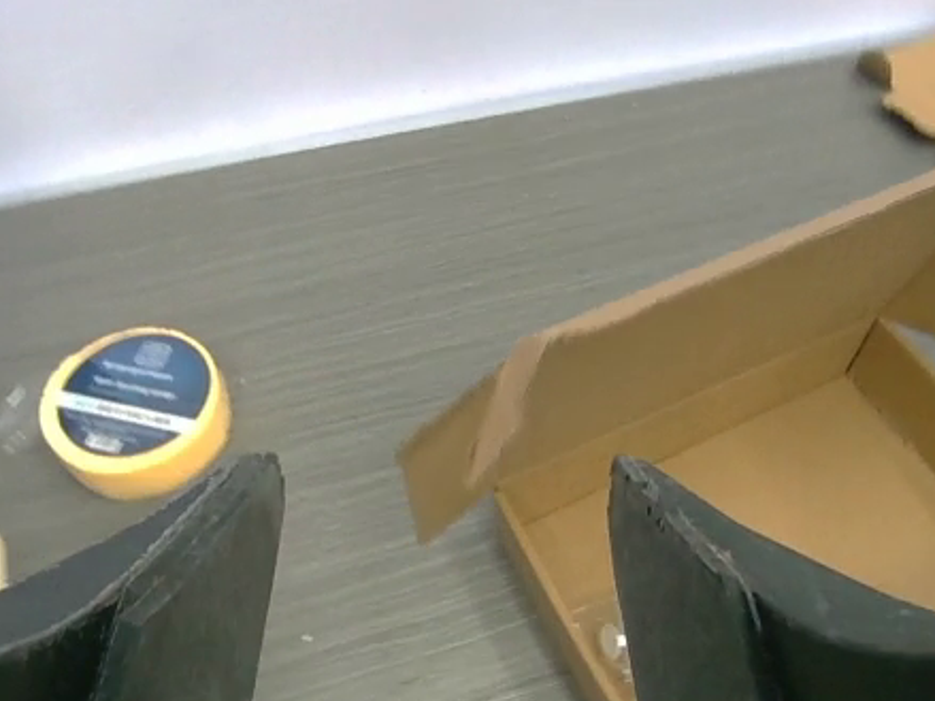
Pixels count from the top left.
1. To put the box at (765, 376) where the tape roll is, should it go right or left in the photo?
left
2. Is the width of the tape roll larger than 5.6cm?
Yes.
